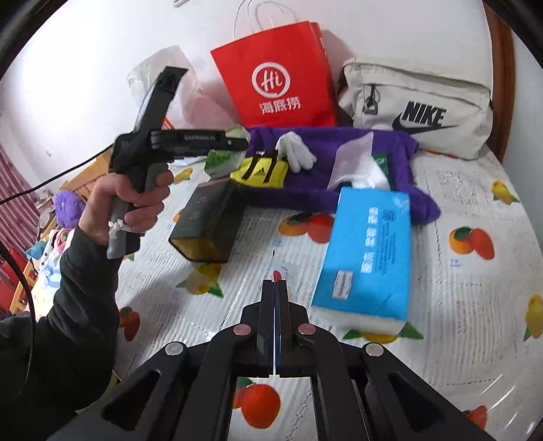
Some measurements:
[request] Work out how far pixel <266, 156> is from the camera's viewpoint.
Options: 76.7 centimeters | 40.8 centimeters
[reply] 40.8 centimeters
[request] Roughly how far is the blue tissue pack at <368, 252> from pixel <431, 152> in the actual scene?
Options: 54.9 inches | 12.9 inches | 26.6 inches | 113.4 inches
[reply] 12.9 inches
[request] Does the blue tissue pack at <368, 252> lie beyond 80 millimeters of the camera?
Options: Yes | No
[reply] Yes
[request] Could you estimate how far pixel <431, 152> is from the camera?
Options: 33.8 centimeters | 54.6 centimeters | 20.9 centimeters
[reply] 33.8 centimeters
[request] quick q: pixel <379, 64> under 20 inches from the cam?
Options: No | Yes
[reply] Yes
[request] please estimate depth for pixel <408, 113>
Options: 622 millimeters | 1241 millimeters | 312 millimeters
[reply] 312 millimeters
